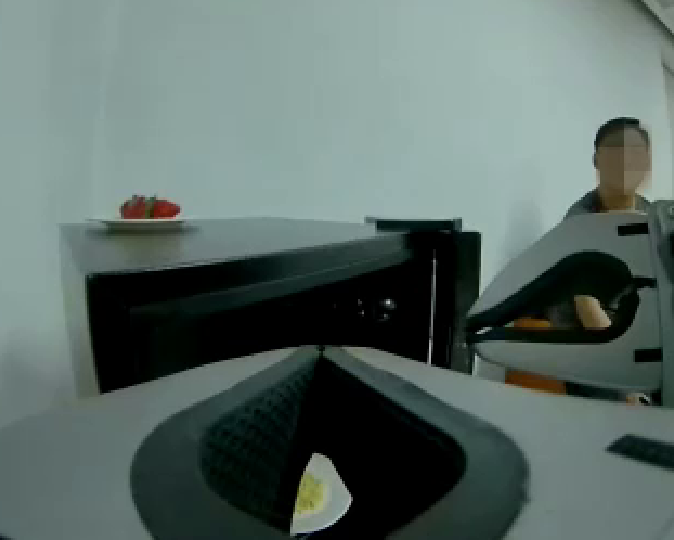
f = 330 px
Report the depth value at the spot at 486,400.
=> ~7.8 cm
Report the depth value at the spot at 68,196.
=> ~67.0 cm
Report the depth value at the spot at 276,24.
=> ~78.6 cm
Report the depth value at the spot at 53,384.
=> ~72.0 cm
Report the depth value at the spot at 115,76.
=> ~65.6 cm
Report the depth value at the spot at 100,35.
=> ~59.4 cm
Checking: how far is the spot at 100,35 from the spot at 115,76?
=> ~12.7 cm
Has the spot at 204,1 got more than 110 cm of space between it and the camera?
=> nope
